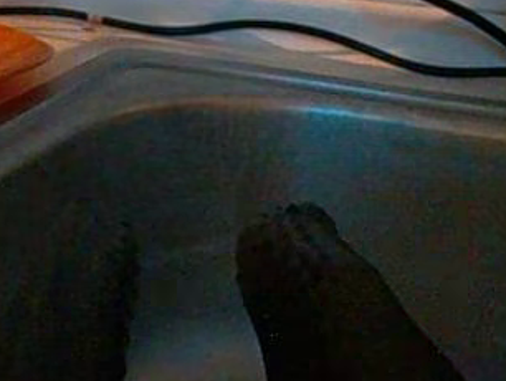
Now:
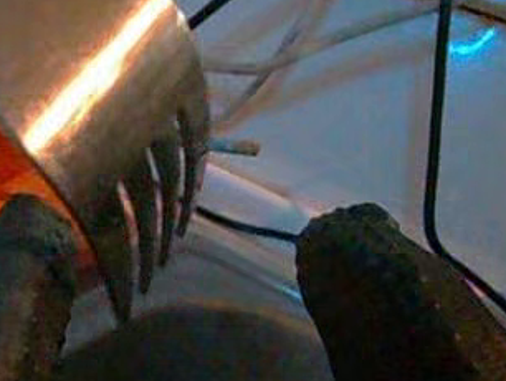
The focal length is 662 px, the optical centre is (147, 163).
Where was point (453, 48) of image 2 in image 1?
out of view
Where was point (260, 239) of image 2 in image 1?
[206, 35]
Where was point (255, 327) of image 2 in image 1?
[211, 115]
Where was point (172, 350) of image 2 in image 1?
[128, 161]
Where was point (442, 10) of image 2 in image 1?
out of view
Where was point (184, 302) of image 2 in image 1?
[126, 110]
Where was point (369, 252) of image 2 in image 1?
on the gripper
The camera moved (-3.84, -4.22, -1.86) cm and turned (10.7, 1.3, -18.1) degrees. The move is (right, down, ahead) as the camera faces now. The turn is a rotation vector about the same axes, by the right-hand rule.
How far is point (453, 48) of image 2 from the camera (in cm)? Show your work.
Match in image 1: out of view, so can't triangulate
Depth by eye ≈ 42.5 cm
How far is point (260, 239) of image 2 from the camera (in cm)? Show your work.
Match in image 1: (206, 35)
Lens distortion: small
With the camera's turn undone = (206, 35) rotated by (-10.7, -1.3, 18.1) degrees = (207, 180)
Shift in y = 180 − 239 = -59 px
Pixels from centre = 180 − 163 = 17 px
Depth = (focal length × move down − pixels from centre × move ahead) / shift = (662 × (-4.22) − 17 × (-1.86)) / (-59) = (-2793.64 − (-31.62)) / (-59) = -2762.02 / (-59) = 46.8 cm
